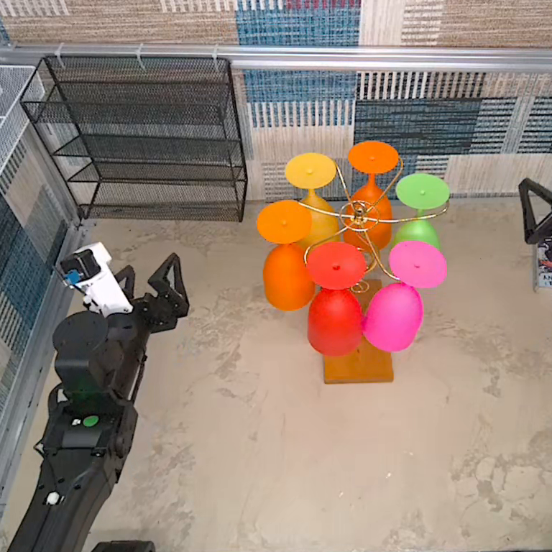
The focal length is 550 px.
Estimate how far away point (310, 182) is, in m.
0.788
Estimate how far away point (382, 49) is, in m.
0.988
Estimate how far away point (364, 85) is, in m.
1.055
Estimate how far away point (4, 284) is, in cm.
100.0
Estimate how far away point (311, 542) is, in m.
0.799
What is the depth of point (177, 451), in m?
0.886
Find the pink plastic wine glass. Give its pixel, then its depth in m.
(392, 324), 0.784 m
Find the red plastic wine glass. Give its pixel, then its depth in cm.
(335, 320), 75.8 cm
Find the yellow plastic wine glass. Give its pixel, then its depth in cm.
(311, 171), 80.6 cm
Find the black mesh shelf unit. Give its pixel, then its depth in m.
(129, 138), 1.126 m
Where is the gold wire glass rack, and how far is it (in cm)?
(360, 366), 96.1 cm
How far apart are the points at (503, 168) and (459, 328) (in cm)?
41.1
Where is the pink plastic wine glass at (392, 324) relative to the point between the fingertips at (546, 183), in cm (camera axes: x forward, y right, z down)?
8.3, -18.6, 19.1
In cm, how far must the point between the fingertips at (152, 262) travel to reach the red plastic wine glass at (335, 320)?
26.7
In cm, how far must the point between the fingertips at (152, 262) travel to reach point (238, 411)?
32.3
